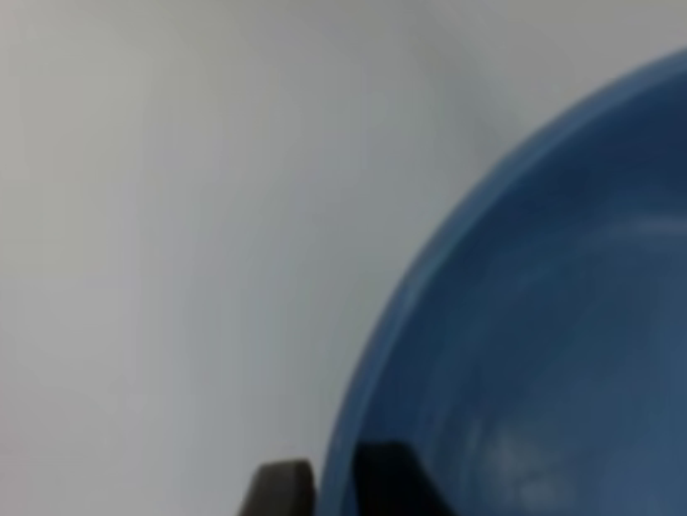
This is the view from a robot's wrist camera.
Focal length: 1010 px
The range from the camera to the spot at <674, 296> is 157 mm.
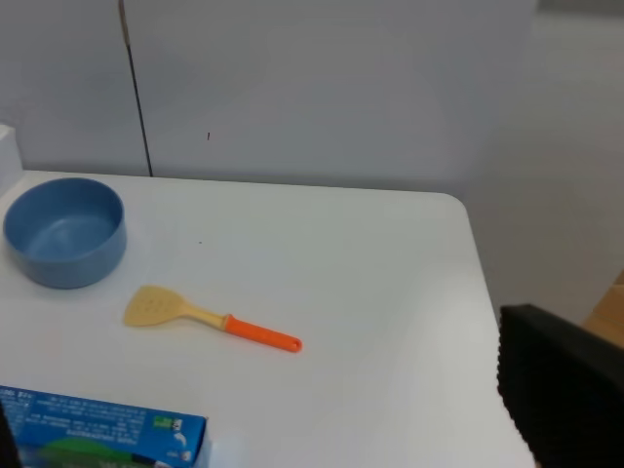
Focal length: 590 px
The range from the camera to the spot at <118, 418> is 464 mm.
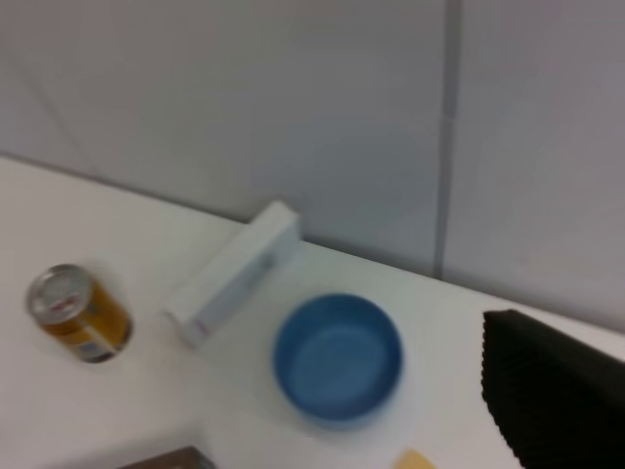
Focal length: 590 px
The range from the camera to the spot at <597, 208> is 433 mm.
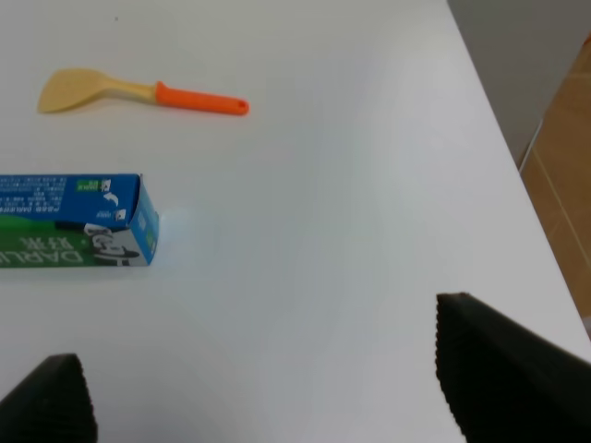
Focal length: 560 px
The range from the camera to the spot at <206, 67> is 524 mm.
